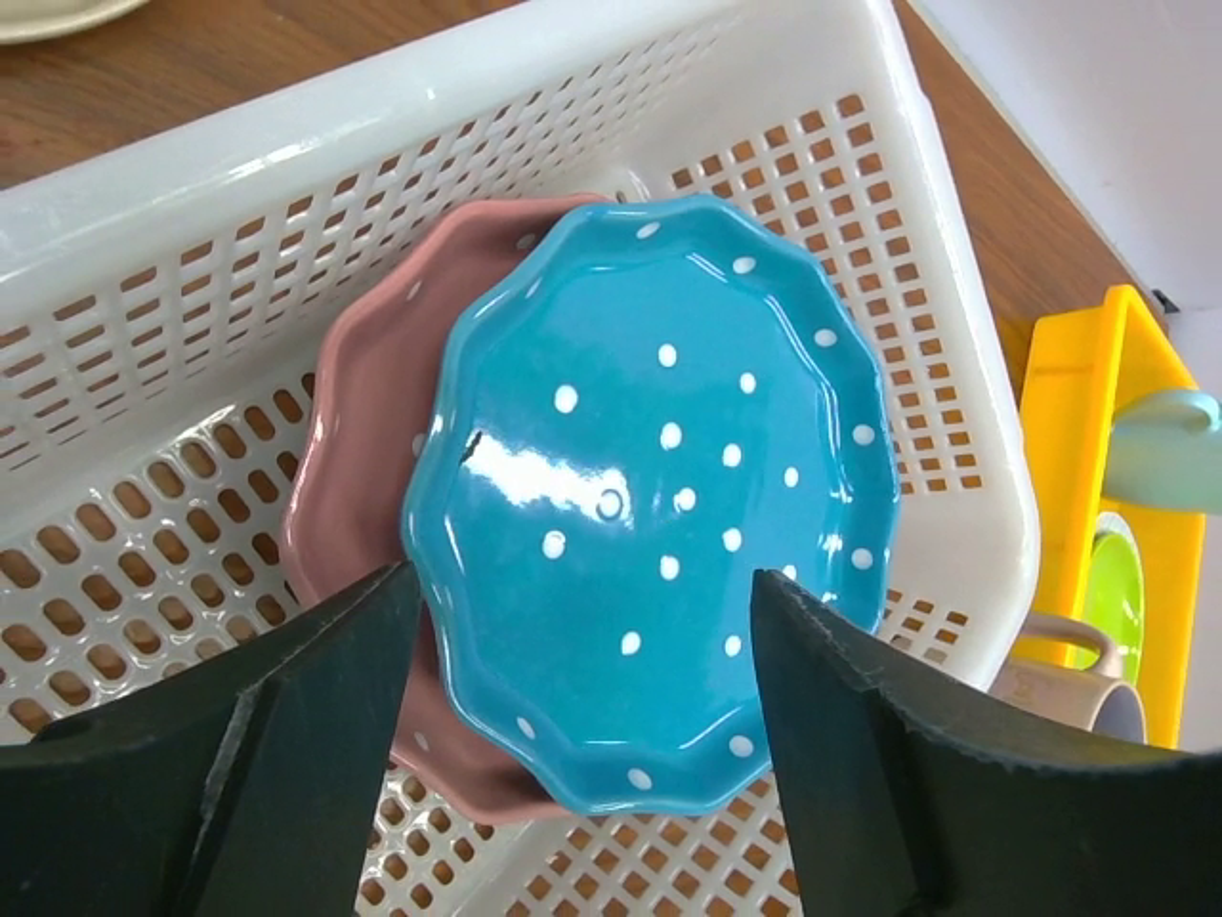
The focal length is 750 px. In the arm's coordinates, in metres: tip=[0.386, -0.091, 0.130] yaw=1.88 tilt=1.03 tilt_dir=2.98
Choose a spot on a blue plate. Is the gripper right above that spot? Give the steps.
Blue plate: at (659, 425)
Going straight down, the gripper lands at: (445, 561)
Offset right in the picture ~ 0.075 m
Offset up in the picture ~ 0.040 m
Picture right, in the arm's axes = (cos(yaw), sin(yaw)) = (cos(1.88), sin(1.88)) = (-0.304, 0.953)
Picture up, in the arm's axes = (-sin(yaw), cos(yaw)) = (-0.953, -0.304)
Move = offset right * picture right + offset up * picture up = 0.075 * (-0.304, 0.953) + 0.040 * (-0.953, -0.304) = (-0.061, 0.059) m
Target = tip + move = (0.386, -0.091) + (-0.061, 0.059) = (0.325, -0.032) m
Length of the move = sqrt((-0.061)**2 + 0.059**2) = 0.085 m
Lined up (within 0.02 m)? 0.085 >= 0.02, so no
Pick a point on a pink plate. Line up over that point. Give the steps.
Pink plate: at (379, 362)
Going straight down, the gripper lands at: (445, 561)
Offset right in the picture ~ -0.016 m
Offset up in the picture ~ 0.053 m
Picture right, in the arm's axes = (cos(yaw), sin(yaw)) = (cos(1.88), sin(1.88)) = (-0.304, 0.953)
Picture up, in the arm's axes = (-sin(yaw), cos(yaw)) = (-0.953, -0.304)
Move = offset right * picture right + offset up * picture up = -0.016 * (-0.304, 0.953) + 0.053 * (-0.953, -0.304) = (-0.046, -0.031) m
Target = tip + move = (0.386, -0.091) + (-0.046, -0.031) = (0.340, -0.122) m
Length of the move = sqrt((-0.046)**2 + (-0.031)**2) = 0.055 m
Lined up already (within 0.02 m)? 0.055 >= 0.02, so no
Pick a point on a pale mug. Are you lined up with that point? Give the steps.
Pale mug: at (1093, 698)
Going straight down, the gripper lands at: (445, 561)
Offset right in the picture ~ 0.288 m
Offset up in the picture ~ -0.075 m
Picture right, in the arm's axes = (cos(yaw), sin(yaw)) = (cos(1.88), sin(1.88)) = (-0.304, 0.953)
Picture up, in the arm's axes = (-sin(yaw), cos(yaw)) = (-0.953, -0.304)
Move = offset right * picture right + offset up * picture up = 0.288 * (-0.304, 0.953) + (-0.075) * (-0.953, -0.304) = (-0.016, 0.297) m
Target = tip + move = (0.386, -0.091) + (-0.016, 0.297) = (0.370, 0.206) m
Length of the move = sqrt((-0.016)**2 + 0.297**2) = 0.297 m
Lined up (within 0.02 m)? 0.297 >= 0.02, so no
